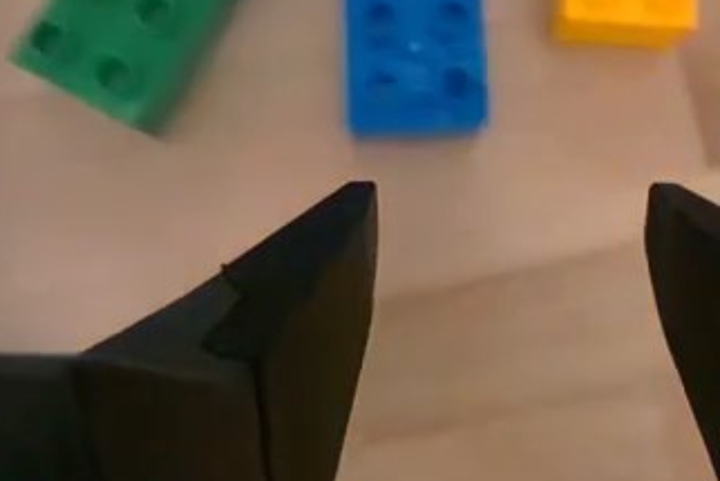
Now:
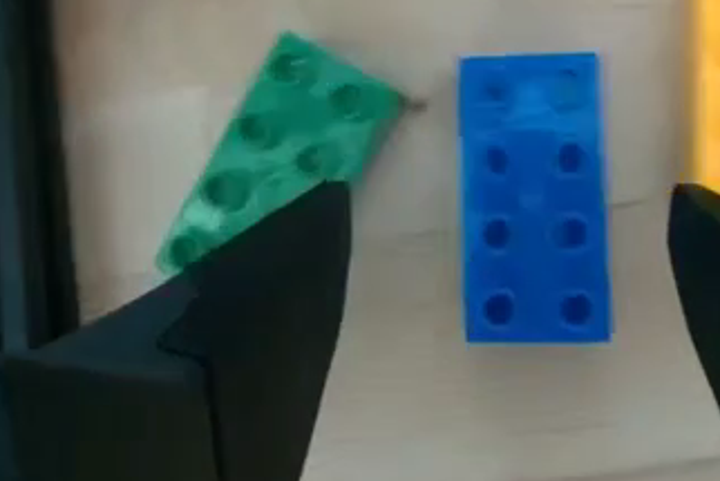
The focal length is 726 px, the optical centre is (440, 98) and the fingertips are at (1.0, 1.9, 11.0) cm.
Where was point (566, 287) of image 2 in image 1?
[448, 61]
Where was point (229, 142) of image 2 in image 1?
out of view
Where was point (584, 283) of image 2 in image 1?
[465, 58]
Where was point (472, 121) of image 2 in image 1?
out of view
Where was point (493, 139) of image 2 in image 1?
out of view
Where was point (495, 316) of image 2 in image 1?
[378, 90]
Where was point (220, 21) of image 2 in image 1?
out of view
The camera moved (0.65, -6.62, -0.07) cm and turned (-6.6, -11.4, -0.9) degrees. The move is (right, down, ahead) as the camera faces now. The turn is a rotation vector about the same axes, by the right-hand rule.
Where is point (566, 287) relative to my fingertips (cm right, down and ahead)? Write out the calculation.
In image 1: (448, 61)
Lens distortion: small
Corrected for the turn = (448, 61) rotated by (6.6, 11.4, 0.9) degrees = (597, -25)
Disparity in y = -25 - 287 = -312 px
Pixels from centre = -25 - 98 = -123 px
Depth = (focal length * move down - pixels from centre * move ahead) / disparity = (726 * (-6.62) - (-123) * (-0.07)) / (-312) = (-4806.12 - 8.61) / (-312) = -4814.73 / (-312) = 15.4 cm
Right of the camera = (x - centre x) * depth / focal length = (566 - 440) * 15.4 / 726 = 2.7 cm
Down from the camera = (y - centre y) * depth / focal length = (287 - 98) * 15.4 / 726 = 4.0 cm
Offset = (right, down, depth) - fingertips = (2.7, 4.0, 15.4) - (1.0, 1.9, 11.0) = (1.7, 2.1, 4.4) cm
Between the fingers? no
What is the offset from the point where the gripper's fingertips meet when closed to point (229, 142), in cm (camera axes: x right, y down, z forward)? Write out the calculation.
In image 1: out of view, so can't triangulate
Depth ~ 16.9 cm
Right of the camera = (x - centre x) * depth / focal length = (229 - 440) * 16.9 / 726 = -4.9 cm
Down from the camera = (y - centre y) * depth / focal length = (142 - 98) * 16.9 / 726 = 1.0 cm
Offset = (right, down, depth) - fingertips = (-4.9, 1.0, 16.9) - (1.0, 1.9, 11.0) = (-5.9, -0.9, 5.9) cm
Between the fingers? no
